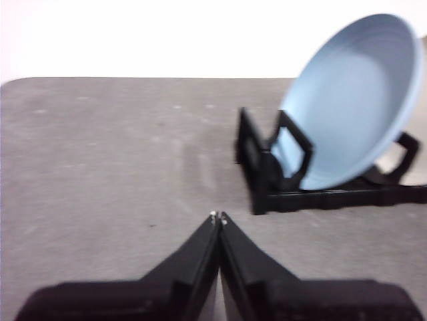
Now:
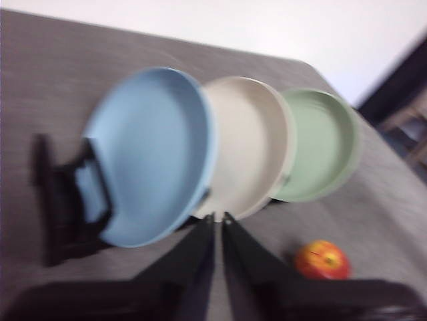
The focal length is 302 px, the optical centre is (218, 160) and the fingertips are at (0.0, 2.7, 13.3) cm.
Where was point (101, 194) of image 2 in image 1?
[297, 146]
